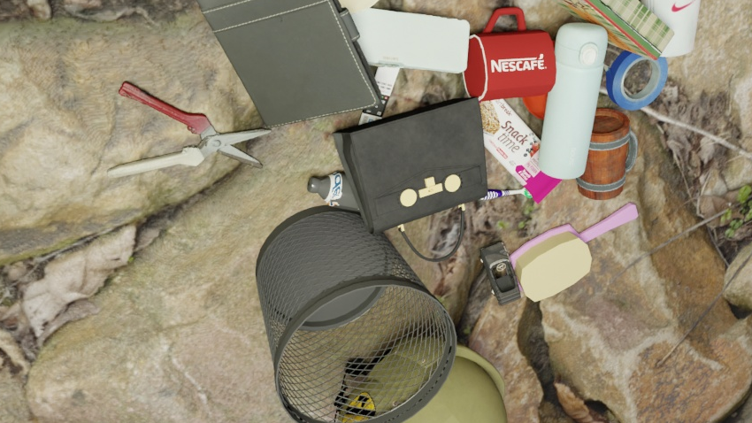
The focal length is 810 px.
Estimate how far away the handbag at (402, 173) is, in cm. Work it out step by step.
Edge pixels: (346, 179), (483, 141)
Actual span across the view ≈ 18.3 cm
Span in pixels = √((483 − 346)² + (179 − 141)²) = 142 px
Depth = focal length × actual span ÷ span in pixels = 810 × 18.3 ÷ 142 = 104.4 cm
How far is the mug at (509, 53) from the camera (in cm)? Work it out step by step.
Edge pixels: (508, 6), (508, 98)
Actual span across the view ≈ 11.8 cm
Span in pixels = 98 − 6 = 92 px
Depth = focal length × actual span ÷ span in pixels = 810 × 11.8 ÷ 92 = 103.9 cm
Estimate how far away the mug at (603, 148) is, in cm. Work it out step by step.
Edge pixels: (621, 111), (596, 199)
Actual span across the view ≈ 13.3 cm
Span in pixels = √((621 − 596)² + (199 − 111)²) = 91 px
Depth = focal length × actual span ÷ span in pixels = 810 × 13.3 ÷ 91 = 118.4 cm
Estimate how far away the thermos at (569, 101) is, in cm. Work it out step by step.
Edge pixels: (584, 22), (560, 179)
Actual span across the view ≈ 20.7 cm
Span in pixels = √((584 − 560)² + (179 − 22)²) = 159 px
Depth = focal length × actual span ÷ span in pixels = 810 × 20.7 ÷ 159 = 105.5 cm
